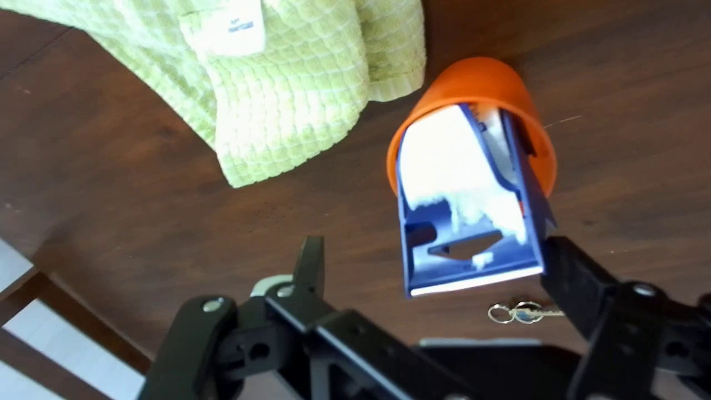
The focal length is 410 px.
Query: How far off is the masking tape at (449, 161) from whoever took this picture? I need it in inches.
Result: 6.6 inches.
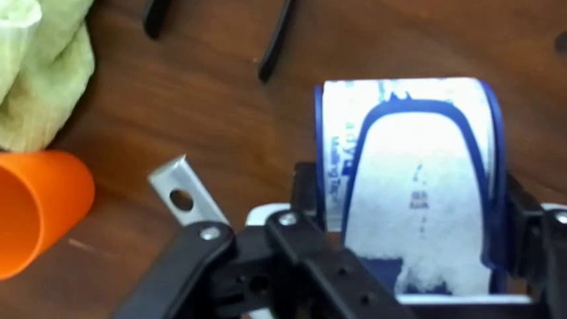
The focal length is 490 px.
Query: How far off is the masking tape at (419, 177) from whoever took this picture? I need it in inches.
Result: 5.8 inches.
